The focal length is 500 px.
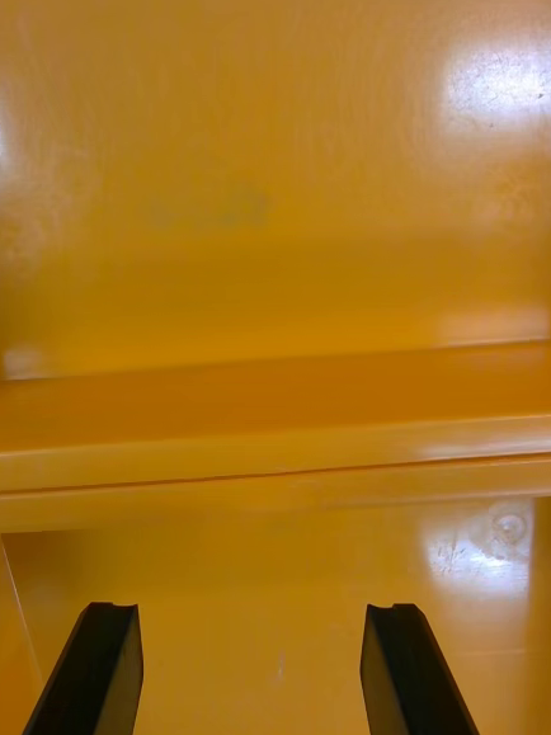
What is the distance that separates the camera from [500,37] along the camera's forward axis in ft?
0.616

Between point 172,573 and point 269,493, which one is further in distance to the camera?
point 172,573

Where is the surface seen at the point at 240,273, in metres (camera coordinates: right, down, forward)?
(-0.015, -0.039, 0.210)

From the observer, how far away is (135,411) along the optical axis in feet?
0.607

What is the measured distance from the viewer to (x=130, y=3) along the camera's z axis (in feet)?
0.586

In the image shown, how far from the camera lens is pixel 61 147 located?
0.631ft

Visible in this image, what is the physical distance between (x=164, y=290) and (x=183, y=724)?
255 millimetres

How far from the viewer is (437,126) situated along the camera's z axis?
0.643 ft

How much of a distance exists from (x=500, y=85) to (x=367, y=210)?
0.066 m

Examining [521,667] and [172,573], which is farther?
[521,667]

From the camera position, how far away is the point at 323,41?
7.30 inches

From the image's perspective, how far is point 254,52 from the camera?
0.185 meters

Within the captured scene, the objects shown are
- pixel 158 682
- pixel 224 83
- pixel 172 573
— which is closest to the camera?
pixel 224 83

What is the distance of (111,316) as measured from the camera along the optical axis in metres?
0.213

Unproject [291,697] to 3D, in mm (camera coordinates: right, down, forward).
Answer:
(9, 190, 283)

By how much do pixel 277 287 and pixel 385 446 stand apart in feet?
0.272

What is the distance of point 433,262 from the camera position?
0.212 meters

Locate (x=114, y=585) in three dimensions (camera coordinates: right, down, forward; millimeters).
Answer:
(-84, 114, 255)

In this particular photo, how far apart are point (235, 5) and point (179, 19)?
21 millimetres

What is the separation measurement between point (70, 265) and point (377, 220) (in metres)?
0.128

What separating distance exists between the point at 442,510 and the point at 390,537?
29 mm

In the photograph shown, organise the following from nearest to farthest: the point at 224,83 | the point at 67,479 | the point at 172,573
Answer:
the point at 67,479
the point at 224,83
the point at 172,573

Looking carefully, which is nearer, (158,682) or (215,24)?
(215,24)
